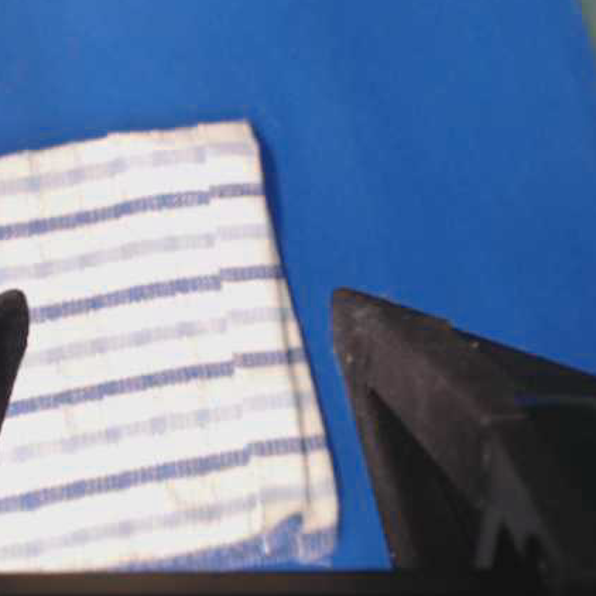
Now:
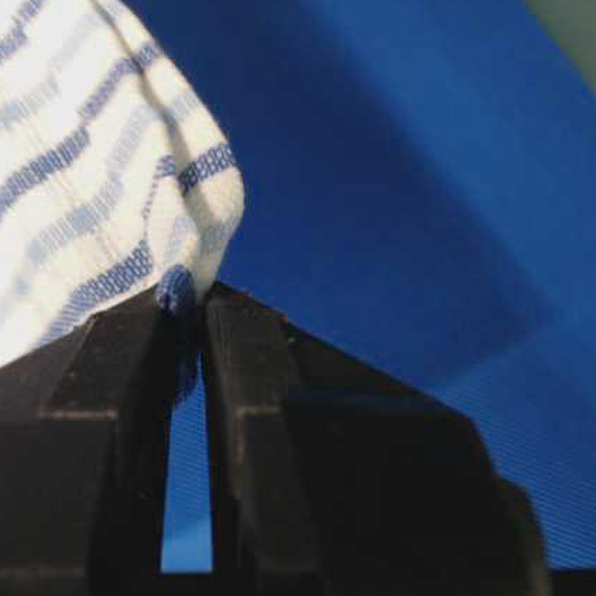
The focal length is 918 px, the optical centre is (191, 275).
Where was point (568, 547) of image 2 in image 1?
out of view
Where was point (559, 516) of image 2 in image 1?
out of view
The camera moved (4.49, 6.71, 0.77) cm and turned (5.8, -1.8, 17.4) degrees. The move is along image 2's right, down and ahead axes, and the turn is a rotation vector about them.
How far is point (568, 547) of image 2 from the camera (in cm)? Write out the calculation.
Match in image 1: out of view, so can't triangulate
Estimated depth ≈ 24.3 cm
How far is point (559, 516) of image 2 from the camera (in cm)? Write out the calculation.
Match in image 1: out of view, so can't triangulate
Estimated depth ≈ 24.7 cm
